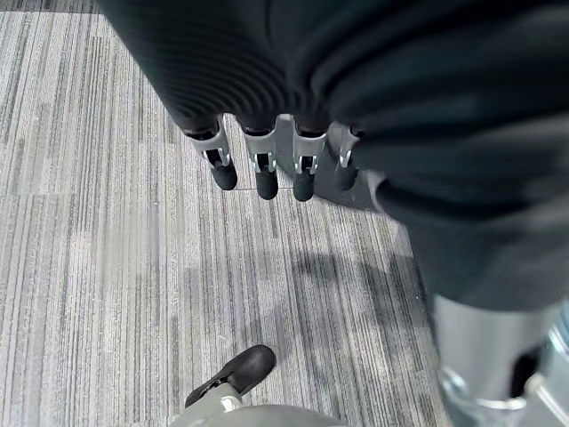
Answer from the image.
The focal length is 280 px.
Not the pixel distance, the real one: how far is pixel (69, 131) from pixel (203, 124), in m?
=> Roughly 0.703 m.
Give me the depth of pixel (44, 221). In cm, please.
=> Its depth is about 53.8 cm.
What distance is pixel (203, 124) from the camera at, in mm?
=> Pixel (203, 124) sits about 92 mm away.
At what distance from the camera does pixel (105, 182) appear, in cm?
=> Around 58.6 cm.
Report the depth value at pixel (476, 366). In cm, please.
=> 9.9 cm.
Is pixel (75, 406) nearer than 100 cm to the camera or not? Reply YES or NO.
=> YES
